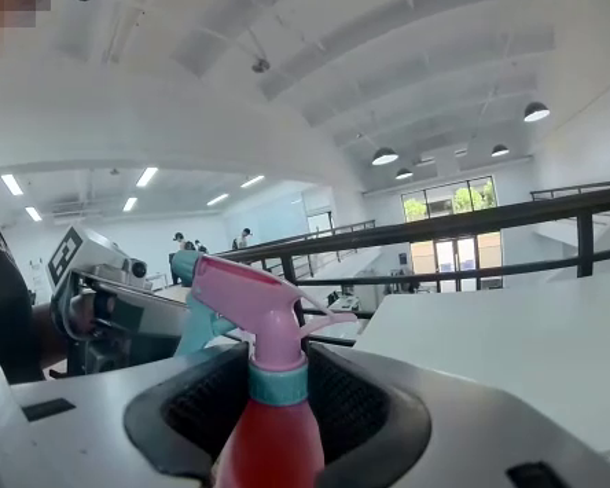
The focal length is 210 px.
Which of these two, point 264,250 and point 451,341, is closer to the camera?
point 451,341

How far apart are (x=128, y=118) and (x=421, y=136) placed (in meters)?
7.47

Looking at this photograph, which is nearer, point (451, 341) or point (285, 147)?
point (451, 341)

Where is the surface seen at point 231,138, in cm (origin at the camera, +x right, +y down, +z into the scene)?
(-128.6, -192.1, 335.7)

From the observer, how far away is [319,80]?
357.2 cm

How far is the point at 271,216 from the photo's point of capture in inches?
273.72

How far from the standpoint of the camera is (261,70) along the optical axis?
1.98m

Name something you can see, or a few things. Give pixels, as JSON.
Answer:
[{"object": "table", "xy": [541, 340]}, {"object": "spray bottle", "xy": [268, 463]}]

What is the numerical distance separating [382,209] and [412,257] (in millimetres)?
2333

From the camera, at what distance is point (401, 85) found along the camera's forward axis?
3.73 metres

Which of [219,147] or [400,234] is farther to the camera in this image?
[219,147]

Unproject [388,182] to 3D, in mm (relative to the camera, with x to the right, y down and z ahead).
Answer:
(3056, -2247, 7284)

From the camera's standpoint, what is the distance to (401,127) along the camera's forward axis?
544.7 centimetres

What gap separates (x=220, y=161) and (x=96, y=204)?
17.761 feet

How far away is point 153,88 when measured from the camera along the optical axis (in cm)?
211.4

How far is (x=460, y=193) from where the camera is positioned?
6.67m

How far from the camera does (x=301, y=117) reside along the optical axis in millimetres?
4785

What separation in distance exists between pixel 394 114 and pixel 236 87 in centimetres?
407.8
